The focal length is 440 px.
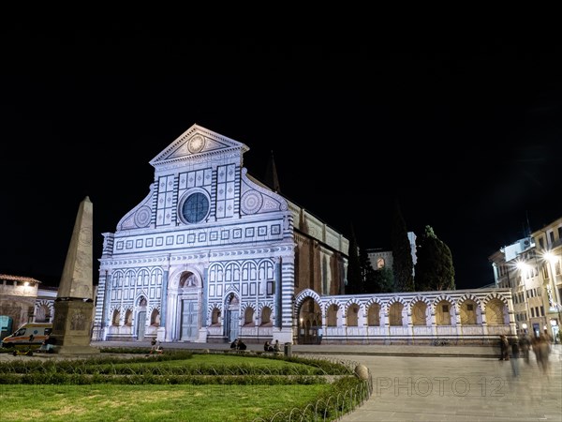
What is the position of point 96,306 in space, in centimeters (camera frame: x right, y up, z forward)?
(-1847, -954, 4444)

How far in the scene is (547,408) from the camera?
28.9ft

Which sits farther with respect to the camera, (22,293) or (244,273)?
(22,293)

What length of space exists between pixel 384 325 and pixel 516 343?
15233 mm

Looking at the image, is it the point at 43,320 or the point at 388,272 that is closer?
the point at 43,320

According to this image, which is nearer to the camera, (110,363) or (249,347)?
(110,363)

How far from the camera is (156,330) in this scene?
40.7 m

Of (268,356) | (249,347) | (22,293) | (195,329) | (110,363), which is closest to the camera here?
(110,363)

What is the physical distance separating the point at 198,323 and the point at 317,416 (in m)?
33.2

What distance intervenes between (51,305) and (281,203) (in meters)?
30.6

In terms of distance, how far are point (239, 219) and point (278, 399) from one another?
98.5ft

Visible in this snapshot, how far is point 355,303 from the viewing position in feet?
121

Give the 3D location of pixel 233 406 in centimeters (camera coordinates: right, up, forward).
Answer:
(-100, -413, 936)

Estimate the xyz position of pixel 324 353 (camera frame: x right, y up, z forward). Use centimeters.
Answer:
(272, -886, 2766)

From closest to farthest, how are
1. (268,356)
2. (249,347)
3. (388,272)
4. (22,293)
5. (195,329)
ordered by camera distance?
(268,356), (249,347), (195,329), (22,293), (388,272)

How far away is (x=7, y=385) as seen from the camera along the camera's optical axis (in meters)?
11.9

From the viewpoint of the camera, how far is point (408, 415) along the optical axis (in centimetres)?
845

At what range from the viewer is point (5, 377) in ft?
41.0

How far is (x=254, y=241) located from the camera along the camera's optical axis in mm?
38750

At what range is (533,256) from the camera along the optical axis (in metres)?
45.1

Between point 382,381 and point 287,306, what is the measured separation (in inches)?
887

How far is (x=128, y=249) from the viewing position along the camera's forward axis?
4466cm

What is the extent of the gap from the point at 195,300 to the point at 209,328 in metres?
3.14
